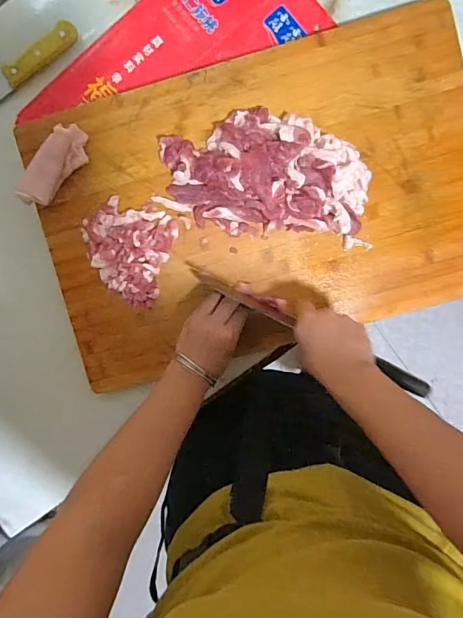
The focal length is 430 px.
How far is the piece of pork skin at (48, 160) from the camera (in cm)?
54.2
